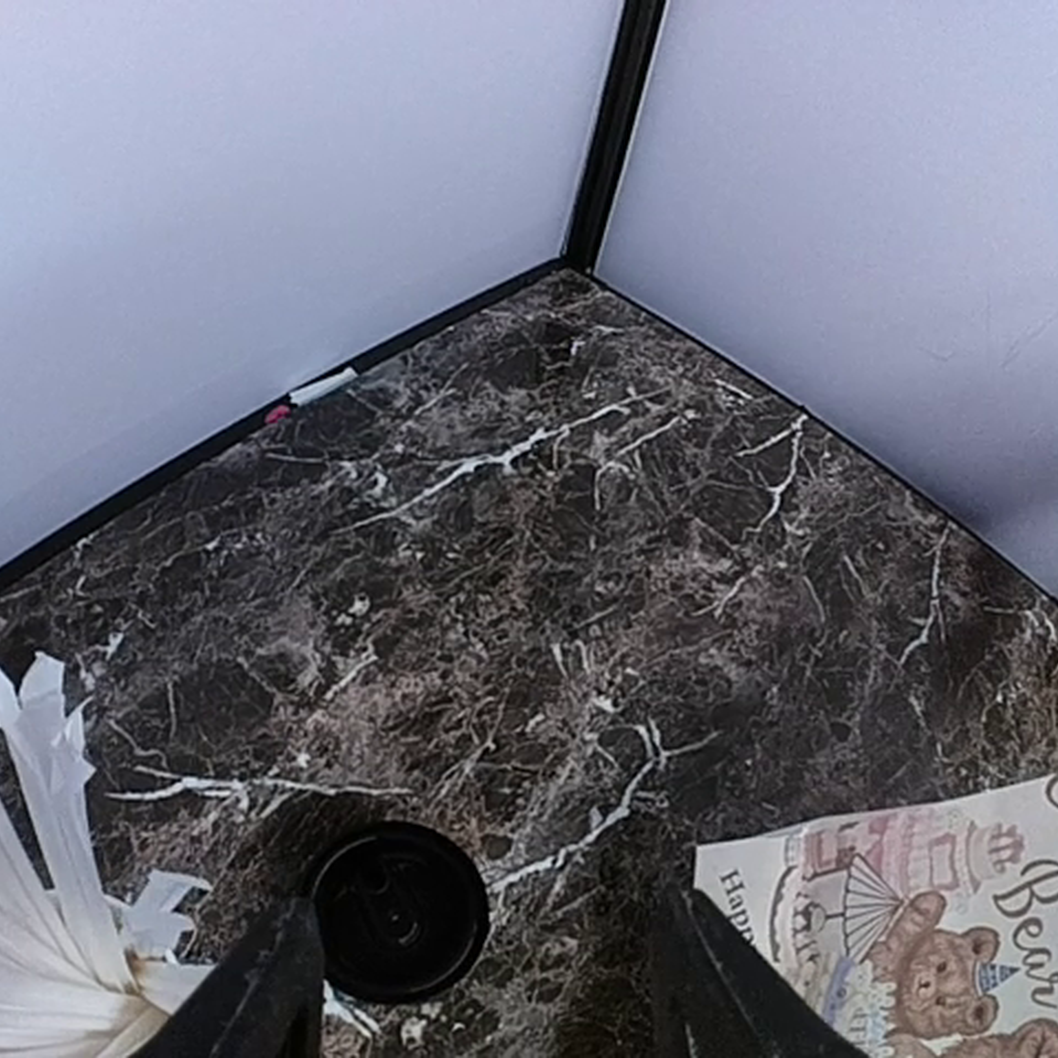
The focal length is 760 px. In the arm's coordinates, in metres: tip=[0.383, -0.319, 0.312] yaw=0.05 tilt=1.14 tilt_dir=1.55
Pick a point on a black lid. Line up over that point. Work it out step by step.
Black lid: at (397, 893)
Going straight down, the gripper lands at: (391, 1036)
Offset right in the image: about -0.001 m
Offset up in the image: about 0.069 m
Image right, in the arm's axes = (cos(yaw), sin(yaw)) = (cos(0.05), sin(0.05)) = (0.999, 0.050)
Image up, in the arm's axes = (-sin(yaw), cos(yaw)) = (-0.050, 0.999)
Move = offset right * image right + offset up * image up = -0.001 * (0.999, 0.050) + 0.069 * (-0.050, 0.999) = (-0.004, 0.069) m
Goal = tip + move = (0.383, -0.319) + (-0.004, 0.069) = (0.379, -0.250) m
Distance to move = sqrt((-0.004)^2 + 0.069^2) = 0.069 m
Lined up to begin with (within 0.02 m)? 0.069 >= 0.02, so no
